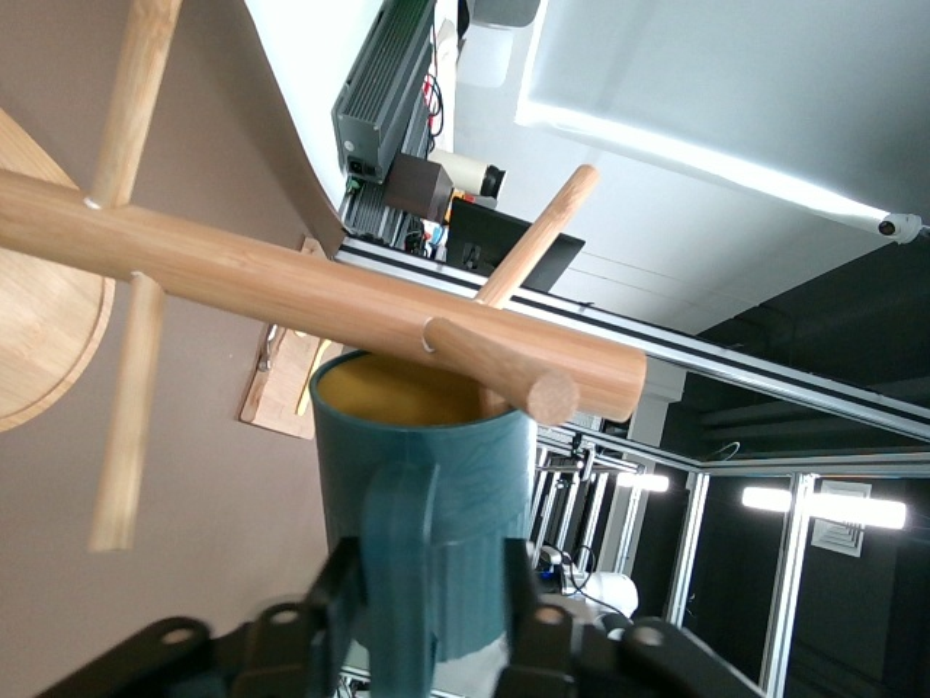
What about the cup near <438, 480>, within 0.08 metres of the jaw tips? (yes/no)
Yes

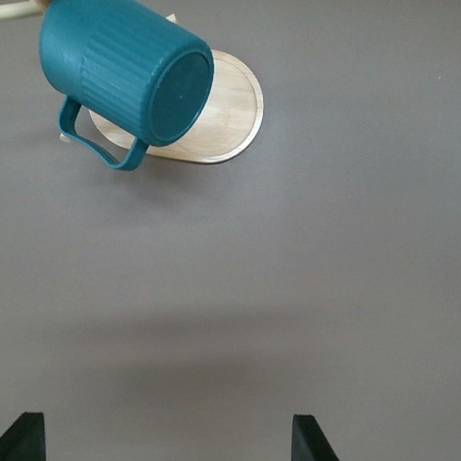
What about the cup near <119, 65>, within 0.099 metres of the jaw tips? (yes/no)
No

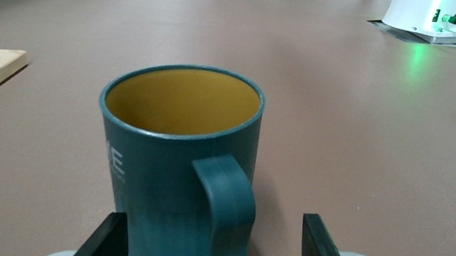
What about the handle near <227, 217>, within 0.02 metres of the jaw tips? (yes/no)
No

